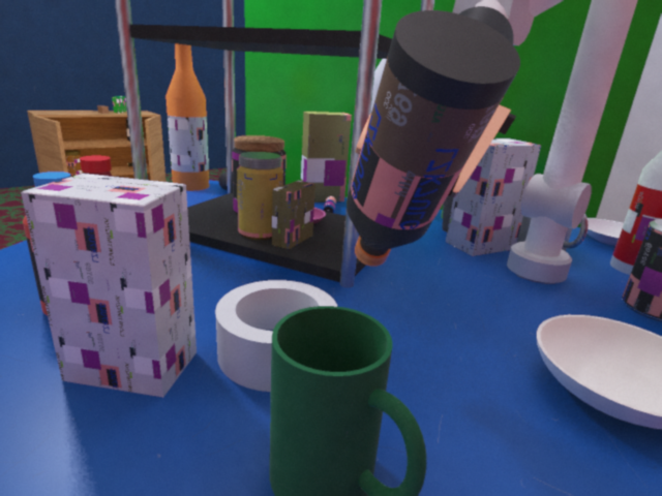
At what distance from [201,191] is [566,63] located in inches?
36.42

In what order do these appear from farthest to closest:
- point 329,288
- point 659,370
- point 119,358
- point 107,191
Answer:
point 329,288, point 659,370, point 119,358, point 107,191

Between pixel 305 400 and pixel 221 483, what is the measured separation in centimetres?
10.4

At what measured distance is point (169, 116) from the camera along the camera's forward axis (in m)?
0.846

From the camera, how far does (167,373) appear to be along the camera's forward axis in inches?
13.22

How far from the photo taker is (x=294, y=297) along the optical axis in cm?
41.9

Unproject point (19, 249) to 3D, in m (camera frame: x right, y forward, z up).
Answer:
(-0.422, 0.570, -0.002)

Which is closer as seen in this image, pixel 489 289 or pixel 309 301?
pixel 309 301

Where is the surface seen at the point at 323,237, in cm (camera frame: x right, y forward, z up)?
(-1.2, 64.7, 1.7)

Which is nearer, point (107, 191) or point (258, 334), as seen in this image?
point (107, 191)

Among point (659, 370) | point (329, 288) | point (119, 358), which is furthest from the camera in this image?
point (329, 288)

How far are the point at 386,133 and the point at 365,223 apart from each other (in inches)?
3.05

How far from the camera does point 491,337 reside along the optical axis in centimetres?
44.8

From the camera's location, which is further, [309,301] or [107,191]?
[309,301]

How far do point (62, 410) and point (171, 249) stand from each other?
0.476ft

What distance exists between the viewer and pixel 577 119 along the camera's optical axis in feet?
1.700

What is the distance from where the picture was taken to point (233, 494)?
0.863ft

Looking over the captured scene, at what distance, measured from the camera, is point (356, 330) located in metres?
0.272

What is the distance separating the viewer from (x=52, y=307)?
0.317 metres

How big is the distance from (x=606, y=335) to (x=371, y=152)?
336 mm

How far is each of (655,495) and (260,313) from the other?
0.335 m

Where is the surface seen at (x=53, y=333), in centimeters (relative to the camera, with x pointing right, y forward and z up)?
(-21.5, 32.6, -6.6)

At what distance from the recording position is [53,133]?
5.436 ft
